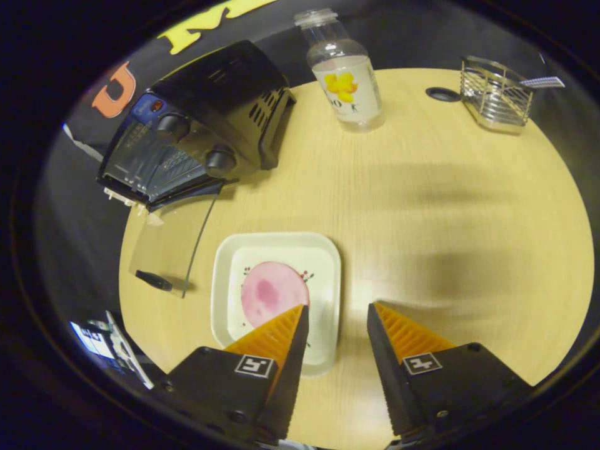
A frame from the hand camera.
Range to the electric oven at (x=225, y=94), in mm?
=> Close to 165 mm.
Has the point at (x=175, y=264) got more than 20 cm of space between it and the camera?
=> Yep
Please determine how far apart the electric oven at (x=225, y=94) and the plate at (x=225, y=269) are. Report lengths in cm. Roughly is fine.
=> 22 cm
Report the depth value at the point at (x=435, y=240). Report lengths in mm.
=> The camera is 141 mm from the point at (x=435, y=240).
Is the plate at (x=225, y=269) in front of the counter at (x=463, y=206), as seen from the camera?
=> Nope
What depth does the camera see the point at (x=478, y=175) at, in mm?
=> About 136 mm from the camera.
